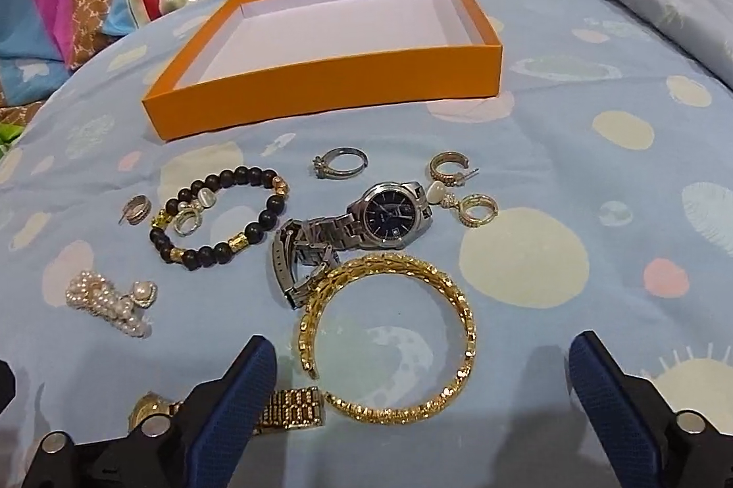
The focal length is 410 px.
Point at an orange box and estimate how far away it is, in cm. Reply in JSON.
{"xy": [330, 80], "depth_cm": 19.9}
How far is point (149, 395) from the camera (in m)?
0.112
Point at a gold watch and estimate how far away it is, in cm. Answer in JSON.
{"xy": [284, 409], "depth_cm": 11.4}
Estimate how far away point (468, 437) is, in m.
0.110
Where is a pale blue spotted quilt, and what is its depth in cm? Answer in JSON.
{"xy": [718, 198], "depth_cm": 16.2}
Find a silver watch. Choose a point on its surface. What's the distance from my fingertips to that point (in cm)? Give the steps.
Where the fingertips would meet: pixel (427, 345), depth ≈ 12.9 cm
Silver watch: pixel (356, 228), depth ≈ 15.0 cm
Forward = object depth - fingertip depth = 15.0 - 12.9 = 2.1 cm
Right of the fingertips ≈ -2.6 cm
Down from the fingertips ≈ -3.8 cm
Straight-line distance = sqrt(forward^2 + right^2 + down^2) = sqrt(2.1^2 + (-2.6)^2 + (-3.8)^2) = 5.1 cm
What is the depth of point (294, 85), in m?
0.198
